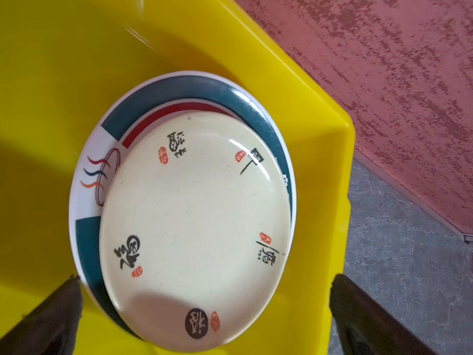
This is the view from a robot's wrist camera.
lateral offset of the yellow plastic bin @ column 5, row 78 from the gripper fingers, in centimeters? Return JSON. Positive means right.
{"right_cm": -14.9}
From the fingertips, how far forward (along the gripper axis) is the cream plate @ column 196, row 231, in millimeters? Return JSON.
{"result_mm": 77}
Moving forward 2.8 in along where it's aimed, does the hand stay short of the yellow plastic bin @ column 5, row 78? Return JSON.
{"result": true}
